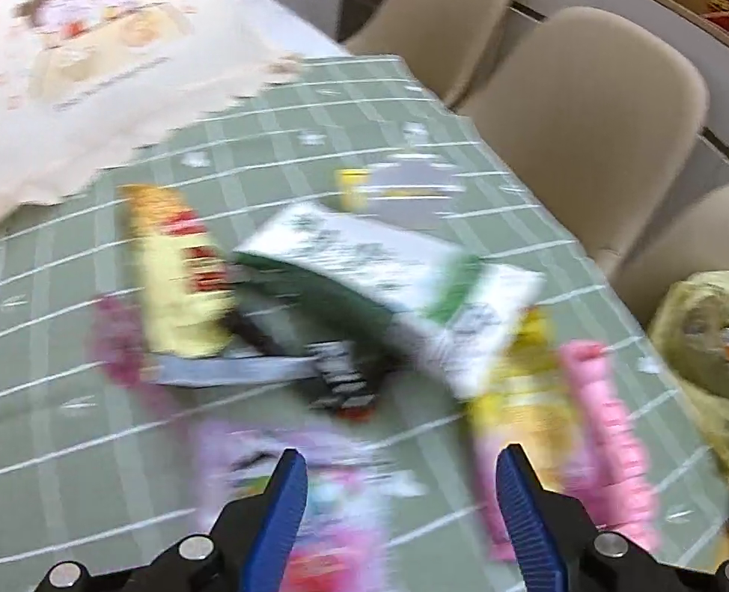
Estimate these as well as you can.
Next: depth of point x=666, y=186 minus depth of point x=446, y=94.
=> Around -430 millimeters.
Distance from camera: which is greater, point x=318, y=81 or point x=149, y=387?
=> Point x=318, y=81.
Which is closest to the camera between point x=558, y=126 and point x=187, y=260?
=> Point x=187, y=260.
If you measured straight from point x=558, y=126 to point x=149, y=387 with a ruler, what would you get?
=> Around 836 millimeters.
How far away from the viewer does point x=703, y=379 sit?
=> Around 267 millimeters.
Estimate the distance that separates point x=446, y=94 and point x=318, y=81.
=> Around 721 millimeters.
